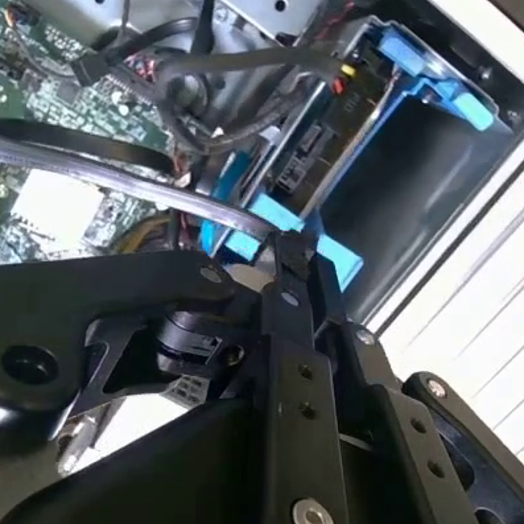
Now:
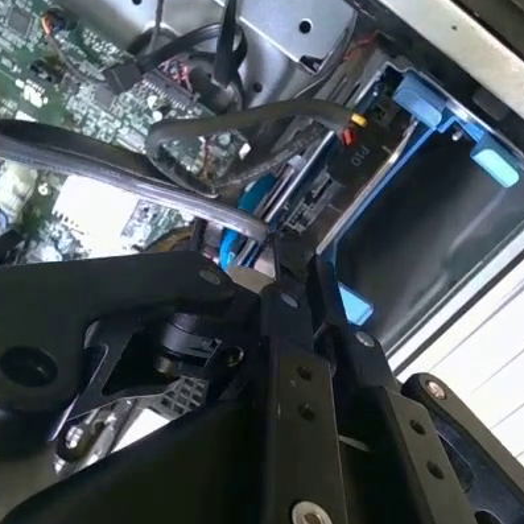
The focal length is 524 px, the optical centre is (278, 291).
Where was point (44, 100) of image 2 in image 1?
[2, 99]
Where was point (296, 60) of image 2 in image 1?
[271, 37]
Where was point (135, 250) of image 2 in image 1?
[98, 250]
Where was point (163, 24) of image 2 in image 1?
[127, 22]
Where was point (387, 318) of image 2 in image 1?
[372, 277]
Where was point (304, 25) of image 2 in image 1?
[279, 4]
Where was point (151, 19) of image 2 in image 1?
[115, 17]
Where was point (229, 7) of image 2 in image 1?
out of view
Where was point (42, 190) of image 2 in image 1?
out of view
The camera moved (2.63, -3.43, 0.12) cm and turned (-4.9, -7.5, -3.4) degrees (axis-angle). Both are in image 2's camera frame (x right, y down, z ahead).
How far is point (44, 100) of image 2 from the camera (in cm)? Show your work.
Match in image 1: (2, 99)
Lens distortion: small
Corrected for the turn = (2, 99) rotated by (4.9, 7.5, 3.4) degrees = (89, 45)
Parallax in y = 45 - 100 = -55 px
Pixels from centre = 45 - 291 = -246 px
Depth = (focal length * move down - pixels from centre * move ahead) / parallax = (524 * (-3.43) - (-246) * 0.12) / (-55) = (-1797.32 - (-29.52)) / (-55) = -1767.8 / (-55) = 32.1 cm
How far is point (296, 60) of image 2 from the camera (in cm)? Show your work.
Match in image 1: (271, 37)
Lens distortion: small
Corrected for the turn = (271, 37) rotated by (4.9, 7.5, 3.4) degrees = (359, -21)
Parallax in y = -21 - 60 = -81 px
Pixels from centre = -21 - 291 = -312 px
Depth = (focal length * move down - pixels from centre * move ahead) / parallax = (524 * (-3.43) - (-312) * 0.12) / (-81) = (-1797.32 - (-37.44)) / (-81) = -1759.88 / (-81) = 21.7 cm
